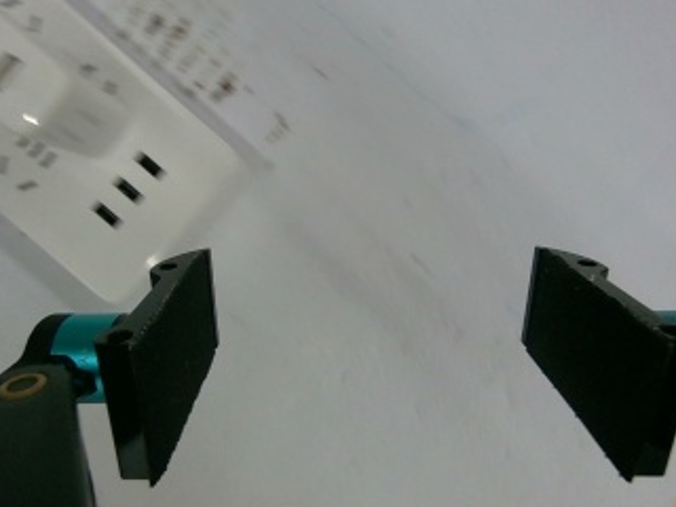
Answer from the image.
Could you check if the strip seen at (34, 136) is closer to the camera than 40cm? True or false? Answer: true
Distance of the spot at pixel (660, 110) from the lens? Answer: 23.6cm
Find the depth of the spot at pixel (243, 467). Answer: 22.7cm
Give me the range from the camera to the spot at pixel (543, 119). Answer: 23.2cm
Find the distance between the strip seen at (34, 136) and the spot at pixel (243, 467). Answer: 18.1cm
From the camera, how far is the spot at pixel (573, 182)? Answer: 23.4cm
